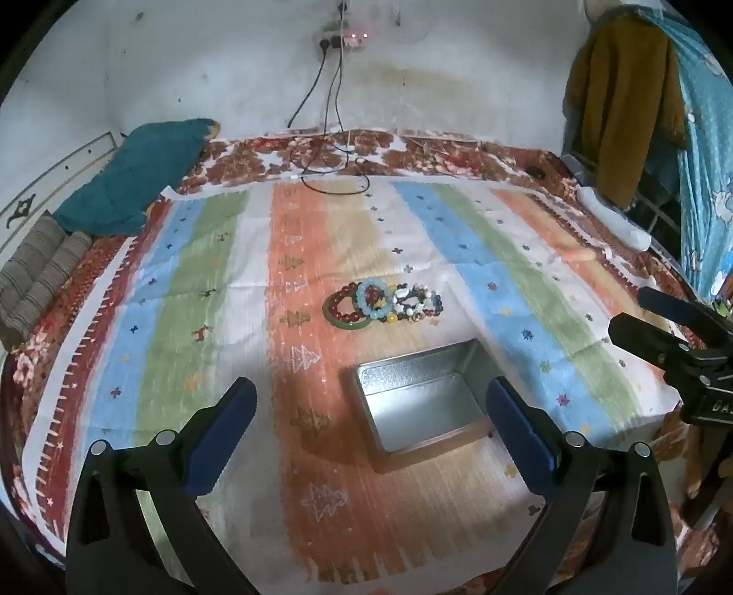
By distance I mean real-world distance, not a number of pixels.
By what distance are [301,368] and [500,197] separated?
781mm

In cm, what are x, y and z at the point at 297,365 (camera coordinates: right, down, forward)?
(-8.5, 7.3, 31.1)

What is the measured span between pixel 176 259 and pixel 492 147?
1.214 meters

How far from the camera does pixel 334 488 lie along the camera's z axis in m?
0.218

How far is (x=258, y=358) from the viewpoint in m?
0.312

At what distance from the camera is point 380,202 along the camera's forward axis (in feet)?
2.093

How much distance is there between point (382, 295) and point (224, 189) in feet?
1.847

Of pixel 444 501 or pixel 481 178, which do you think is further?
pixel 481 178

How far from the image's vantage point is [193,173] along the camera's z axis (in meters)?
0.691

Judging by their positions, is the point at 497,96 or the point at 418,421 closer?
the point at 418,421

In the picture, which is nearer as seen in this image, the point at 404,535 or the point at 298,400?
the point at 404,535

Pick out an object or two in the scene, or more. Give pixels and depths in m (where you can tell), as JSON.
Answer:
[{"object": "dark red bead bracelet", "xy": [341, 302]}, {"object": "open metal tin", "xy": [412, 394], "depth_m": 0.299}, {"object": "pale blue bead bracelet", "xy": [374, 298]}, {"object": "striped cloth", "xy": [193, 274], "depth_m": 0.408}]

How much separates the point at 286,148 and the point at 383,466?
0.939 metres

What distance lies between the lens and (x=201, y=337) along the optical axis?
0.325m

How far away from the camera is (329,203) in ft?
1.993

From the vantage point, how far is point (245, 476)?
210 mm

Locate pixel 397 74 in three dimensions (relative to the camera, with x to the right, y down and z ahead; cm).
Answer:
(9.7, -84.9, 79.6)

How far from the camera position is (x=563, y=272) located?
0.522 meters
